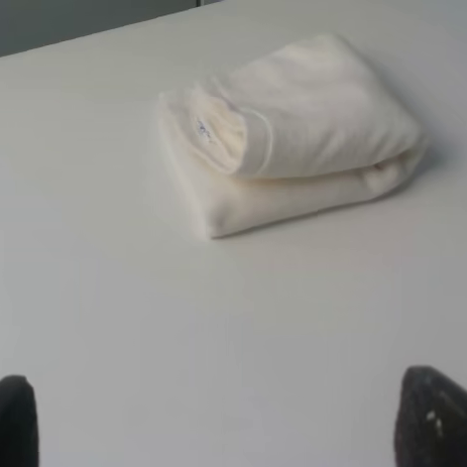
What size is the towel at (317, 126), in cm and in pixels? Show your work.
Real span: about 18.1 cm
Edges: (183, 179), (393, 97)
Apparent span = sqrt((393 - 183)^2 + (179 - 97)^2) = 225 px
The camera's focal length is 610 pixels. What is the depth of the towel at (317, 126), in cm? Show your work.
Distance from the camera = focal length * real span / apparent span = 610 * 18.1 / 225 = 49.1 cm
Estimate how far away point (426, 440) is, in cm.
10.9
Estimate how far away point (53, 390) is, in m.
0.402
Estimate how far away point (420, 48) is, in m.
0.649
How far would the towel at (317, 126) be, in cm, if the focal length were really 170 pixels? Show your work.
Distance from the camera = focal length * real span / apparent span = 170 * 18.1 / 225 = 13.7 cm
